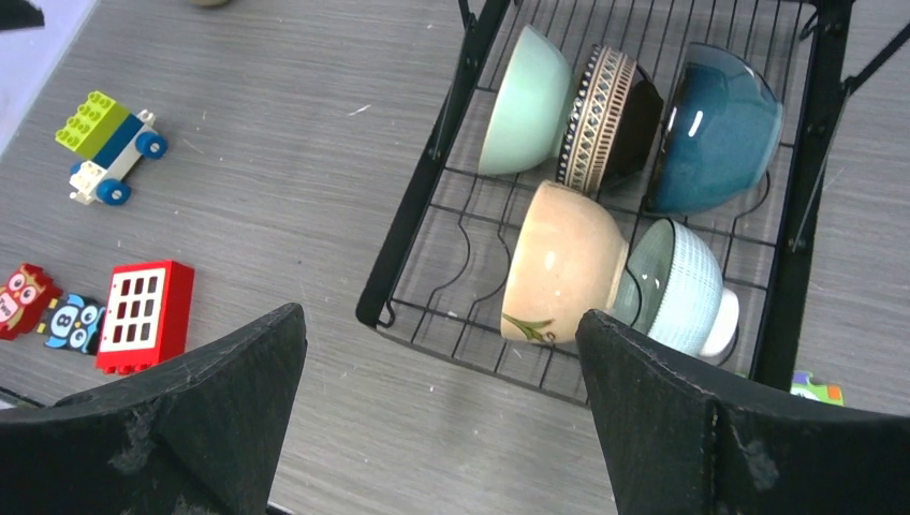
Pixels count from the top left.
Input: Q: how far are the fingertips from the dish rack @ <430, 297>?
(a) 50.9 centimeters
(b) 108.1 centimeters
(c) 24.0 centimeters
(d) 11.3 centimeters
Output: c
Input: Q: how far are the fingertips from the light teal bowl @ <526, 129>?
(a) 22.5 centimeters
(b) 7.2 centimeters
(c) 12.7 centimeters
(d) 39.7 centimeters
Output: a
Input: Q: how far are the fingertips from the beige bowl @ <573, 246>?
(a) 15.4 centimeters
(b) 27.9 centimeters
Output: a
